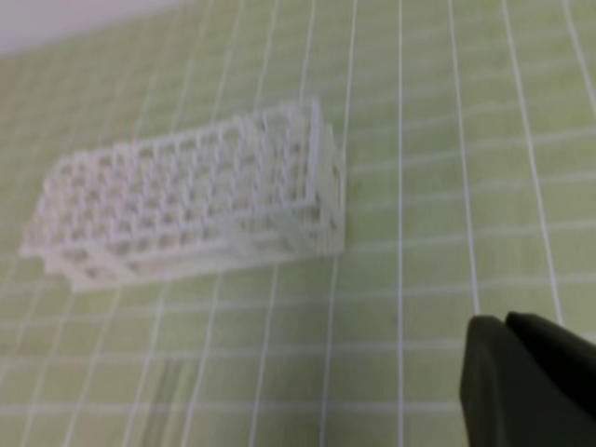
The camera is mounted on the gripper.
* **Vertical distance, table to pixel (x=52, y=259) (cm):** 5
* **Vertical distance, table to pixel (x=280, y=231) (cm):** 4
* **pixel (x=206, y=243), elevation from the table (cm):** 4
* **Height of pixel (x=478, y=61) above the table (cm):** 0
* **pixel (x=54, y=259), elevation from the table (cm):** 5
